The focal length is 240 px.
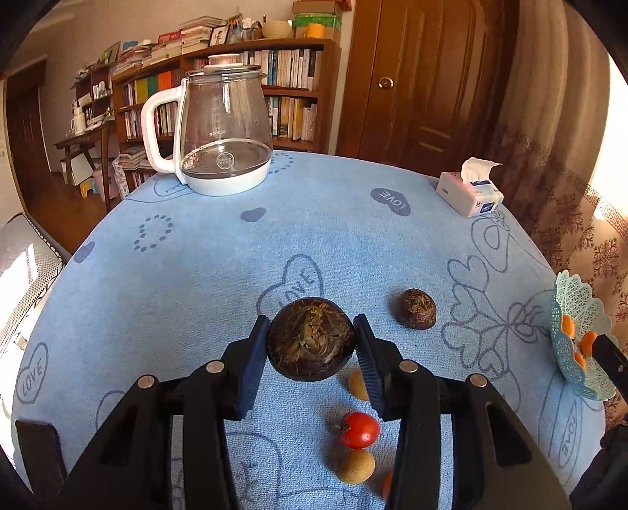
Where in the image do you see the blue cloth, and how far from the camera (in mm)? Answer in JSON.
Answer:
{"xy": [236, 275], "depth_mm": 226}

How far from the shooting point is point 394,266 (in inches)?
10.15

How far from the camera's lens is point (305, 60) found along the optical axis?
0.83 m

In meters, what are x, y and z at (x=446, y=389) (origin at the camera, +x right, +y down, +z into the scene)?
(0.048, 0.047, 0.068)

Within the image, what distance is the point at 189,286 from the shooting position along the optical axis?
0.21m

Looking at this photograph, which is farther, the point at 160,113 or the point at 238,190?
the point at 160,113

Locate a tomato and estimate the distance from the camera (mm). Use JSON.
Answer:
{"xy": [359, 430], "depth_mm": 123}

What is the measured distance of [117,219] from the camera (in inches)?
9.97

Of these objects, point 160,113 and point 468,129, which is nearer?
point 468,129

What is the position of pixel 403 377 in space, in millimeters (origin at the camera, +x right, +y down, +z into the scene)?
(32, 41, 72)

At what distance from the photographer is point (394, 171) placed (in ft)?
1.47

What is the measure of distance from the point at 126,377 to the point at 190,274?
0.394 ft

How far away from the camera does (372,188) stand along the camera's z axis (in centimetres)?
38.2

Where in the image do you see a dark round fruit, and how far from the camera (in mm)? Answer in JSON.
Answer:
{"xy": [311, 338], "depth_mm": 101}

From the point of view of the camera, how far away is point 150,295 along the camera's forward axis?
0.628 feet

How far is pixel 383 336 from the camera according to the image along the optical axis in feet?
0.65

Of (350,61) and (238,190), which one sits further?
(350,61)

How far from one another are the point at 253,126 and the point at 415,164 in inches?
44.28

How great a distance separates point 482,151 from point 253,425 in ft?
4.64

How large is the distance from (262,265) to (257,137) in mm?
200
